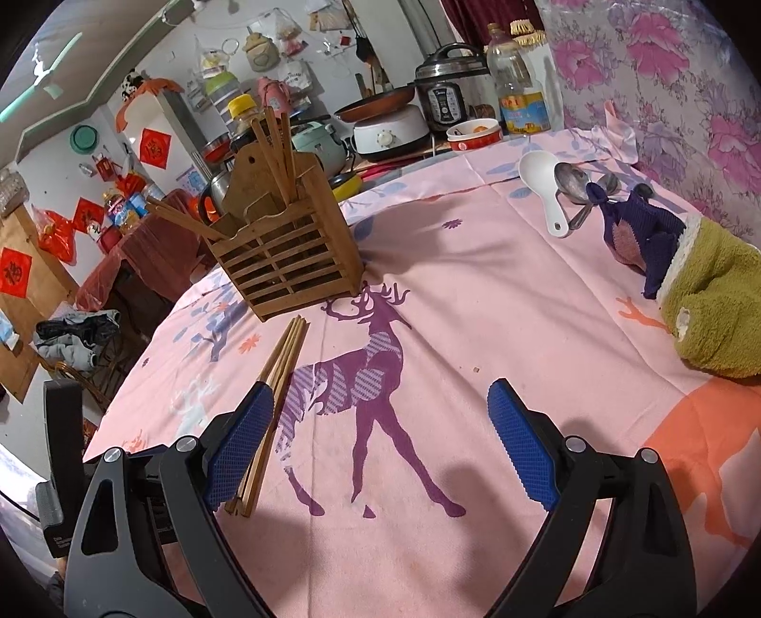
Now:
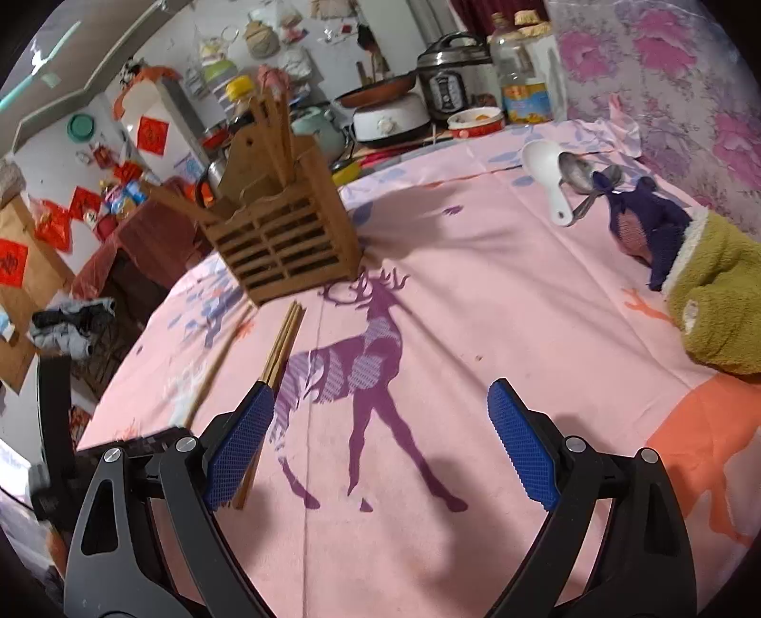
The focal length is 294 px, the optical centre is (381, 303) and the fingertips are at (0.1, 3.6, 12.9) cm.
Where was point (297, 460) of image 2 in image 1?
[303, 470]
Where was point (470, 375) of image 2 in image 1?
[468, 386]
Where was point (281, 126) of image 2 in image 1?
[283, 145]
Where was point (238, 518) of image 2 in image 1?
[245, 525]
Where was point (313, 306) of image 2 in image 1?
[317, 321]
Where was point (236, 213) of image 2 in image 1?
[240, 230]
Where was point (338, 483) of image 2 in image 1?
[342, 491]
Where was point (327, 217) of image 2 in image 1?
[329, 234]
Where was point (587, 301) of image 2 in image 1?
[582, 311]
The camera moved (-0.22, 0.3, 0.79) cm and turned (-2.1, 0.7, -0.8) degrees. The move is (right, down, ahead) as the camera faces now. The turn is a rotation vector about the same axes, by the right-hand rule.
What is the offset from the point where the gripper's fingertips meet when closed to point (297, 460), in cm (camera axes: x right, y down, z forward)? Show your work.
In image 1: (303, 470)
Lens distortion: too large to triangulate
Depth by eye ~ 16.8 cm
Right of the camera ~ -5.5 cm
Down from the camera ~ 10.3 cm
Offset = (right, down, depth) - fingertips = (-5.5, 10.3, 16.8) - (0.1, 3.6, 12.9) = (-5.6, 6.7, 3.9) cm
Would closing now pinch that exact spot? no
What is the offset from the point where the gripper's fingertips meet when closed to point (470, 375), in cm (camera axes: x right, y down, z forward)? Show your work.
In image 1: (468, 386)
Lens distortion: small
With the camera's turn undone = (468, 386) rotated by (2.1, -0.7, 0.8) degrees = (462, 375)
Parallax in x = 462 - 470 = -8 px, too small to triangulate
Depth by eye ~ 16.9 cm
Right of the camera ~ 5.4 cm
Down from the camera ~ 4.3 cm
Offset = (right, down, depth) - fingertips = (5.4, 4.3, 16.9) - (0.1, 3.6, 12.9) = (5.3, 0.7, 4.0) cm
Would closing now pinch that exact spot? no
